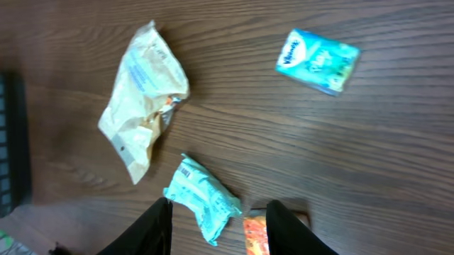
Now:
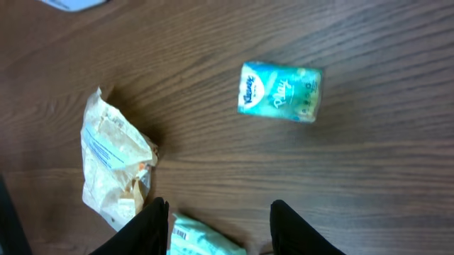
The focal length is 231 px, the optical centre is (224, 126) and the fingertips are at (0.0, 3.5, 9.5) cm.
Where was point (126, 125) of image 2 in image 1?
[169, 58]
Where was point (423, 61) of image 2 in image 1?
[451, 64]
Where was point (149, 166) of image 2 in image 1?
[175, 104]
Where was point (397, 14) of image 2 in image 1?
[441, 18]
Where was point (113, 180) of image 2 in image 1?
[139, 106]
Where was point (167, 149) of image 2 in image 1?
[194, 95]
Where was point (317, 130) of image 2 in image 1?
[338, 105]
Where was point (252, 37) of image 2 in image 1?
[305, 10]
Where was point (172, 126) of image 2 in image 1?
[206, 74]
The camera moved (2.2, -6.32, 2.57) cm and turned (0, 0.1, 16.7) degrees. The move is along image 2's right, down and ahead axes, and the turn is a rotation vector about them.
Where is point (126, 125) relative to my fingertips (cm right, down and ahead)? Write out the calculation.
Match in image 1: (169, 58)
Lens distortion: small
With the camera's turn undone = (169, 58) rotated by (0, -0.1, -16.7) degrees = (151, 77)
Disparity in y = 77 - 125 = -48 px
Pixels from centre = 77 - 126 = -49 px
Depth = (focal length · move down - pixels from centre · move ahead) / disparity = (231 · (-6.32) - (-49) · 2.57) / (-48) = (-1459.92 - (-125.93)) / (-48) = -1333.99 / (-48) = 27.8 cm
Right of the camera ≈ -11.9 cm
Down from the camera ≈ -0.2 cm
Offset = (right, down, depth) - fingertips = (-11.9, -0.2, 27.8) - (0.0, 3.5, 9.5) = (-11.9, -3.7, 18.3) cm
Would closing now pinch that exact spot? no
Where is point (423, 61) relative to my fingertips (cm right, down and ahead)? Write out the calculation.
Match in image 1: (451, 64)
Lens distortion: small
With the camera's turn undone = (451, 64) rotated by (0, -0.1, -16.7) degrees = (423, 2)
Disparity in y = 2 - 61 = -59 px
Pixels from centre = 2 - 126 = -124 px
Depth = (focal length · move down - pixels from centre · move ahead) / disparity = (231 · (-6.32) - (-124) · 2.57) / (-59) = (-1459.92 - (-318.68)) / (-59) = -1141.24 / (-59) = 19.3 cm
Right of the camera ≈ 16.8 cm
Down from the camera ≈ -5.5 cm
Offset = (right, down, depth) - fingertips = (16.8, -5.5, 19.3) - (0.0, 3.5, 9.5) = (16.8, -9.0, 9.8) cm
Would closing now pinch that exact spot? no
